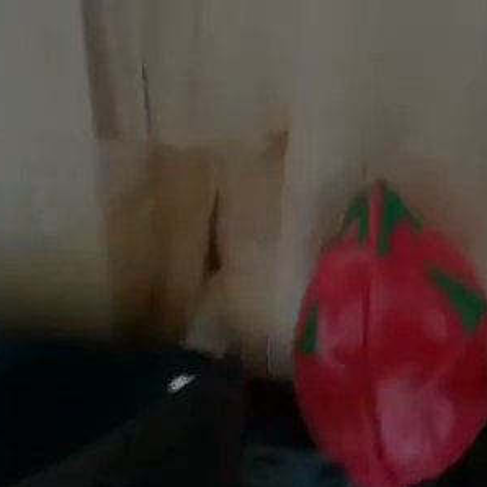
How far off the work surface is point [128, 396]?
25 millimetres.
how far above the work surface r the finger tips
46 millimetres.
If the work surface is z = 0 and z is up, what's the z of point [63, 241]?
0 millimetres.
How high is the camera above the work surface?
128 millimetres.
